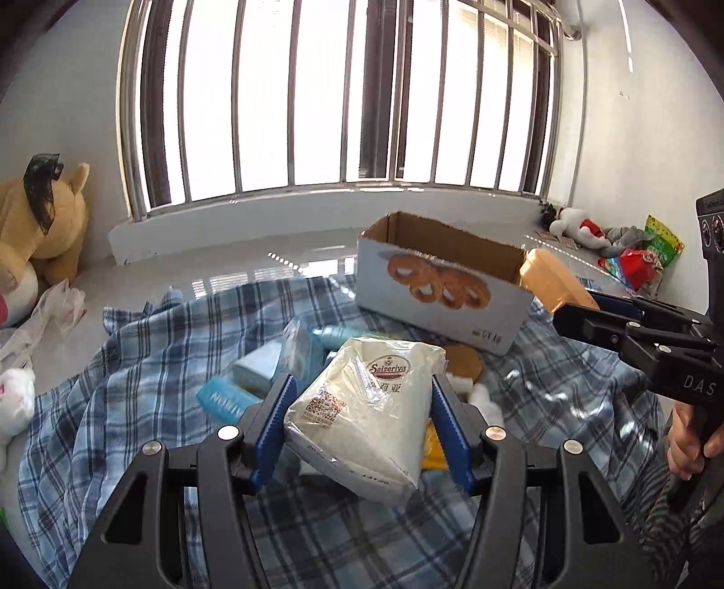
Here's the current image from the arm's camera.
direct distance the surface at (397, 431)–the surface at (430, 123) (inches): 28
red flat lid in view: N
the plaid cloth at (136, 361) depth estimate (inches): 10
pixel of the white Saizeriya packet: (366, 408)
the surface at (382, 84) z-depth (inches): 19
